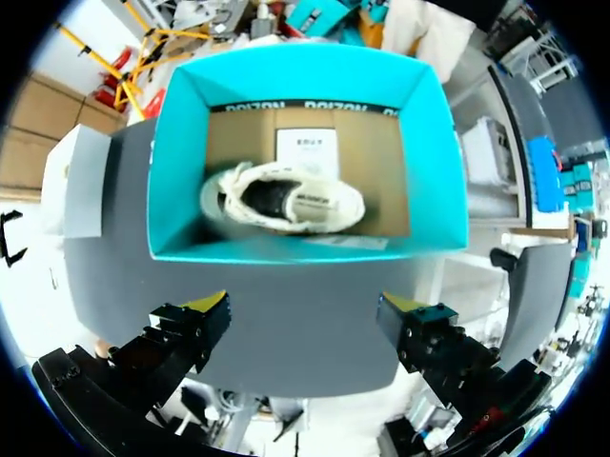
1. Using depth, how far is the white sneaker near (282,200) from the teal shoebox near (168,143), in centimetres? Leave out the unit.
18.8
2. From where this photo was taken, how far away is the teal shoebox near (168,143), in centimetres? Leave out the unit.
21.9
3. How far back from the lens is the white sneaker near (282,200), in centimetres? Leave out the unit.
26.1
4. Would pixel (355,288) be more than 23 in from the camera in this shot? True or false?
false
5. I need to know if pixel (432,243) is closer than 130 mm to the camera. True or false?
false
